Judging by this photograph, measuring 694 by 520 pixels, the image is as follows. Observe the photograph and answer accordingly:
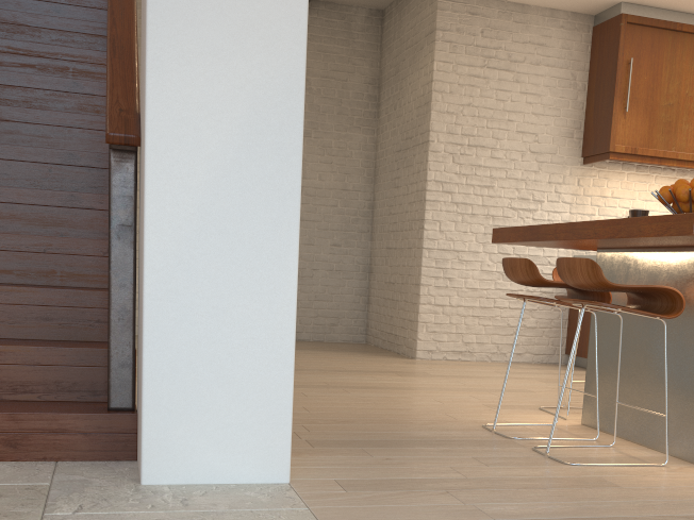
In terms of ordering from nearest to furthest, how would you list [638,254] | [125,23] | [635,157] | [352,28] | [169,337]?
[169,337]
[125,23]
[638,254]
[635,157]
[352,28]

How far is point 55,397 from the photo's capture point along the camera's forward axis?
10.7ft

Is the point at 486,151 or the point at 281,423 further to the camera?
the point at 486,151

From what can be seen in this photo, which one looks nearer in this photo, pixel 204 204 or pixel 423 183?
pixel 204 204

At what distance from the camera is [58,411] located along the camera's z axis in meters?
3.06

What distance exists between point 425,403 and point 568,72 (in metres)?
3.91

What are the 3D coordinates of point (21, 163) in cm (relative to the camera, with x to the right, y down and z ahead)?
(-138, -39, 420)

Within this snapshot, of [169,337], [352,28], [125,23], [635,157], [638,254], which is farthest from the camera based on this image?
[352,28]

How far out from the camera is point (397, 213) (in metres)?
8.18

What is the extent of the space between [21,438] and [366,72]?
6493 millimetres

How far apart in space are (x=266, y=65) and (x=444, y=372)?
4.04m

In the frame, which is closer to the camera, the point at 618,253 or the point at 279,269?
the point at 279,269

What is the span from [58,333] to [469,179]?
4.63 metres

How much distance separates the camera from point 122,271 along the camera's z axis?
3.13m

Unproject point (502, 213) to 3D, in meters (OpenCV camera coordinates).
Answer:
(1.26, -0.37, 7.62)

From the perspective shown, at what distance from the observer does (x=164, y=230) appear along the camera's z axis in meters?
2.76

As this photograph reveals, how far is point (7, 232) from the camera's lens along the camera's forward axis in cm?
395

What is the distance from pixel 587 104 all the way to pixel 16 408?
5.86 meters

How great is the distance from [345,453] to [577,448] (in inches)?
40.1

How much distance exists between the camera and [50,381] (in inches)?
128

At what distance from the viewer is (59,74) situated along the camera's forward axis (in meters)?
4.96

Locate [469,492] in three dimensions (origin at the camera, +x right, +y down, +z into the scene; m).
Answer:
(0.38, 0.72, 2.82)

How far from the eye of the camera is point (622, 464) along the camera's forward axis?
337 cm
